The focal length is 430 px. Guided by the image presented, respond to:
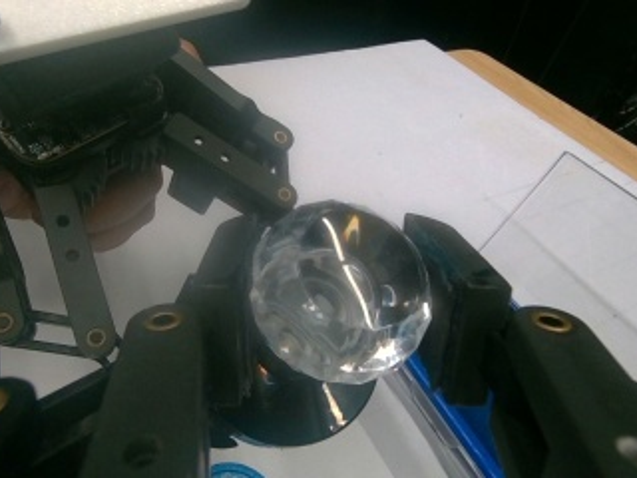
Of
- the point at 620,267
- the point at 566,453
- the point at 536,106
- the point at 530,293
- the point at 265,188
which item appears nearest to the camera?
the point at 566,453

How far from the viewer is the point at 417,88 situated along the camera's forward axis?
474 mm

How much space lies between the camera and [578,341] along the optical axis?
6.7 centimetres

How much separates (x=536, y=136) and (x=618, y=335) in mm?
225

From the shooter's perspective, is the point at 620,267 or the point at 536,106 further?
the point at 536,106

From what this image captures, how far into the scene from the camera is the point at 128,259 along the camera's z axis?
267 millimetres

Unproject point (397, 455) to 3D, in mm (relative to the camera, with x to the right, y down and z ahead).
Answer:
(37, 103, 207)

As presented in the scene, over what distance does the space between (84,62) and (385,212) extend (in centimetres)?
24.5

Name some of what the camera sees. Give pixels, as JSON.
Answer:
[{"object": "clear faceted knob", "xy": [337, 289]}]

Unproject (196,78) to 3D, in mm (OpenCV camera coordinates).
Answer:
(-41, -53, 142)

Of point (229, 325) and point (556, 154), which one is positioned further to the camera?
point (556, 154)

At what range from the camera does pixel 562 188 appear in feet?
0.79

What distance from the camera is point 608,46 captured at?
1258 mm

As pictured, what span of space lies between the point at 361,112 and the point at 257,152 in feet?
0.96

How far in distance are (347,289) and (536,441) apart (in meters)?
0.04

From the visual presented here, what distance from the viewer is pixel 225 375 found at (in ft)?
0.26

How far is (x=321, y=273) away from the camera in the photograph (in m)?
0.09

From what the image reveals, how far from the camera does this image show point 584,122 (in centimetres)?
50.2
